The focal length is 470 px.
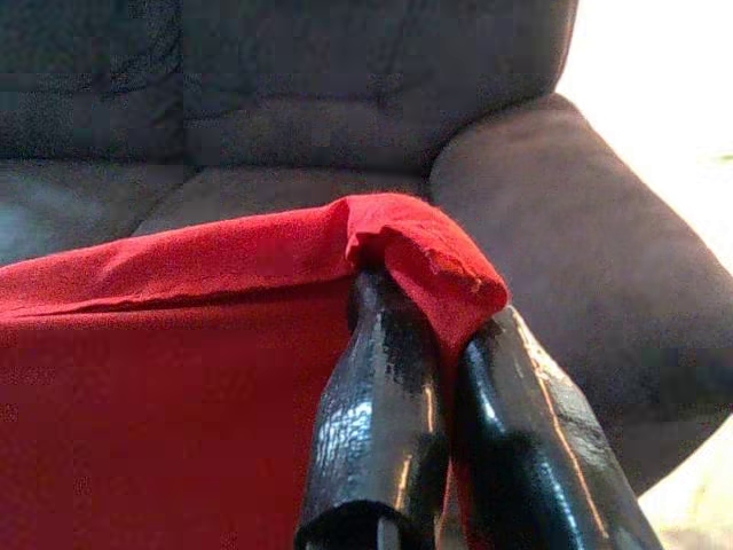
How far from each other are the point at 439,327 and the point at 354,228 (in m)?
0.030

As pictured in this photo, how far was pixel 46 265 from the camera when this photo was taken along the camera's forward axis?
0.114 m

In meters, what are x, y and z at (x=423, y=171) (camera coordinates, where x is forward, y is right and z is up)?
(0.831, 0.104, 0.174)

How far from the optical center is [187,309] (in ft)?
0.343

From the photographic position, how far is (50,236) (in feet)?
2.127

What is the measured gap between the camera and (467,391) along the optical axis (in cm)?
6.3

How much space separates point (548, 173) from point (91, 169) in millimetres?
779

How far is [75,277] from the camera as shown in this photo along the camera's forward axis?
0.358 ft

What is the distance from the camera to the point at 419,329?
0.215 feet

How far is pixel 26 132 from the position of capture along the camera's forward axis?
864 mm

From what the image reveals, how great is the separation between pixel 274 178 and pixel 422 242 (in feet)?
2.567

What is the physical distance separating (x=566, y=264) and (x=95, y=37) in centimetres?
86.7

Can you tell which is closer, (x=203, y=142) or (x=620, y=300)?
(x=620, y=300)

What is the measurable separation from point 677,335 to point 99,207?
776 mm

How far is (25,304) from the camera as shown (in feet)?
0.364

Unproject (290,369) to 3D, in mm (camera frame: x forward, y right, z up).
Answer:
(100, -16, -22)

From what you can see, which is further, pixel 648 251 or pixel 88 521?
pixel 648 251

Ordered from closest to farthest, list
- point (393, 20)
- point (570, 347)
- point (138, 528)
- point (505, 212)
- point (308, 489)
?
point (308, 489)
point (138, 528)
point (570, 347)
point (505, 212)
point (393, 20)

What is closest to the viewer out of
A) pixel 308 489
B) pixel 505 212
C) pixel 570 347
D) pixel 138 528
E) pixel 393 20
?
pixel 308 489

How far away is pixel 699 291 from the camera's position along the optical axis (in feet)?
1.278

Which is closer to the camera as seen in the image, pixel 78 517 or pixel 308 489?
pixel 308 489

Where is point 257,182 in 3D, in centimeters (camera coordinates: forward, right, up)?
(80.8, -18.9, 14.9)

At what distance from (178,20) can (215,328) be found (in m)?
0.885
